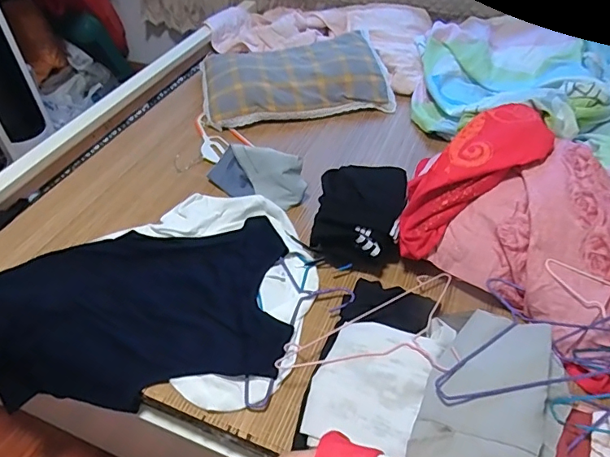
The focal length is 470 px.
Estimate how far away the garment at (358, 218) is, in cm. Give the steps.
Edge pixels: (358, 165), (358, 269)
Actual span ≈ 21.1 cm
Span in pixels = 269 − 165 = 104 px
Depth = focal length × actual span ÷ span in pixels = 470 × 21.1 ÷ 104 = 95.4 cm
